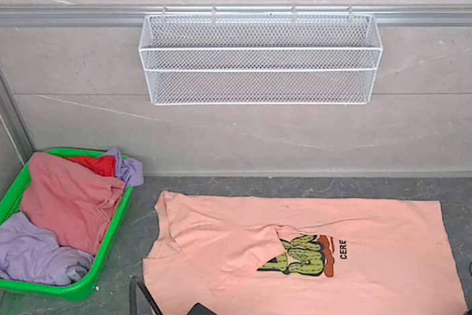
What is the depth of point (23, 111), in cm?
112.3
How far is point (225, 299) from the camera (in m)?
1.009
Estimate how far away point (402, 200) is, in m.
1.184
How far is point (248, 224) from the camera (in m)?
1.130
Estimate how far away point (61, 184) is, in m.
1.071
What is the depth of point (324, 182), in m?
1.223
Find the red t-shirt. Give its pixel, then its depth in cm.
(106, 165), 107.7 cm
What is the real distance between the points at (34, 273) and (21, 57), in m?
0.442
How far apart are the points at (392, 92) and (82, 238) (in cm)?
74.0
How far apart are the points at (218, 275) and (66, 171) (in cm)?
39.6
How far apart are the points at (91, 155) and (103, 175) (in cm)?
8.0
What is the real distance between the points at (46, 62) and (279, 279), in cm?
66.3
